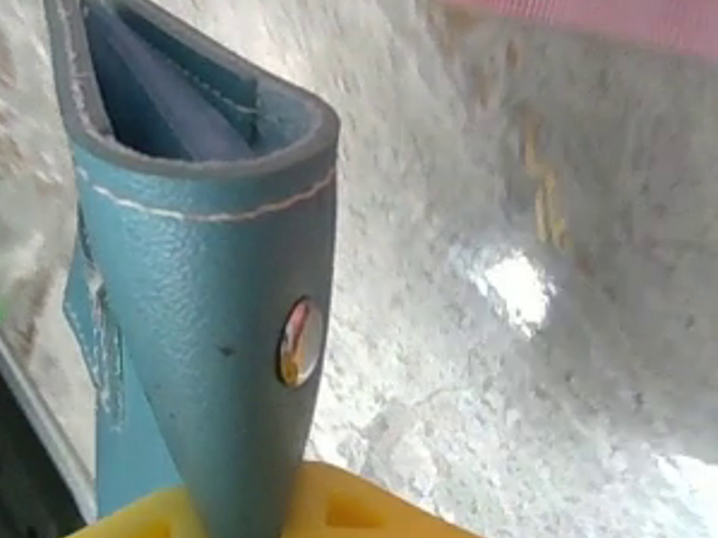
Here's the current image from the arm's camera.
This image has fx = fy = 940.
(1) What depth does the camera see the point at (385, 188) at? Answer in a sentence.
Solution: Looking through the camera, the point at (385, 188) is about 21.3 centimetres away.
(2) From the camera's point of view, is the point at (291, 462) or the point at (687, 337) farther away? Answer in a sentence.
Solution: Of the point at (687, 337) and the point at (291, 462), the one with the larger depth is the point at (687, 337).
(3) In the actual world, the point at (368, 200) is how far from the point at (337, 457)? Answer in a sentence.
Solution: The point at (368, 200) and the point at (337, 457) sit about 6.4 centimetres from each other.
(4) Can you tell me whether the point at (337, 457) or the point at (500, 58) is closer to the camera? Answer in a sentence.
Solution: When the point at (337, 457) and the point at (500, 58) are compared by distance to the camera, the closer is the point at (500, 58).
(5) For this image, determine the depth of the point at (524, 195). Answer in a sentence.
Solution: Seen from the camera, the point at (524, 195) lies at a depth of 19.3 centimetres.
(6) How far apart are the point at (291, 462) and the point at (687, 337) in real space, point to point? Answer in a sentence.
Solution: The straight-line distance between the point at (291, 462) and the point at (687, 337) is 12.0 centimetres.
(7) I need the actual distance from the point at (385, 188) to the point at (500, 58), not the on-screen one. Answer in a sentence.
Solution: The real-world distance between the point at (385, 188) and the point at (500, 58) is approximately 4.0 centimetres.
